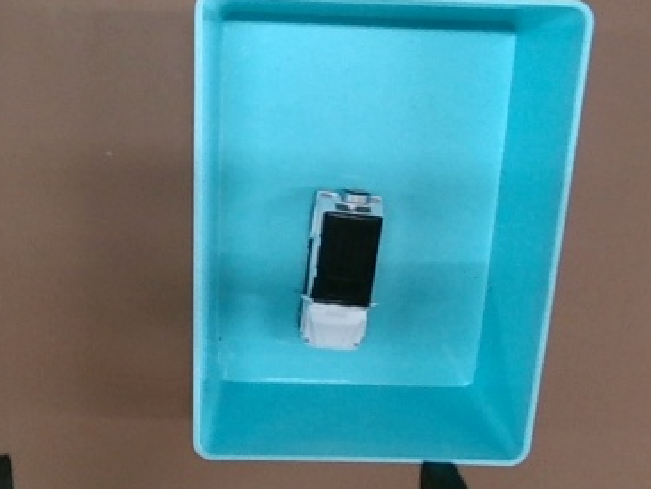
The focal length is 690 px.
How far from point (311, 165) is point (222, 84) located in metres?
0.092

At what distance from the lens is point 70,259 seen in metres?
0.540

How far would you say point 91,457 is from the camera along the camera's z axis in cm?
59.1

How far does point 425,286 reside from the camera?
0.575m

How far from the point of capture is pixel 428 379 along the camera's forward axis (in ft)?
1.962

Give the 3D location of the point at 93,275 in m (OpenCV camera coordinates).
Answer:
(-0.188, 0.025, 0.546)

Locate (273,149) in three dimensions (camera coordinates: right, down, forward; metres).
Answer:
(-0.041, -0.074, 0.533)

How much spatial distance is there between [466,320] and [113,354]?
295 millimetres

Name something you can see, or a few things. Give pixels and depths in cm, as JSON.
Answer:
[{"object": "jeep", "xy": [343, 270], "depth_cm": 51.2}]

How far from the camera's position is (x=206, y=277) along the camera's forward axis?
474mm

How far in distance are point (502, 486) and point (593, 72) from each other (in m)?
0.363

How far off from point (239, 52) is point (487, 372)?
1.048 feet

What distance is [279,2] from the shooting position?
44.2 centimetres

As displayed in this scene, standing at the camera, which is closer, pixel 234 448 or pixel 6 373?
pixel 234 448

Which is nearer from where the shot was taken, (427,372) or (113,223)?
(113,223)

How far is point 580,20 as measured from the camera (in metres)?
0.432

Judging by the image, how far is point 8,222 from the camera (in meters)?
0.527

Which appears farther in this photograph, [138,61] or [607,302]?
[607,302]
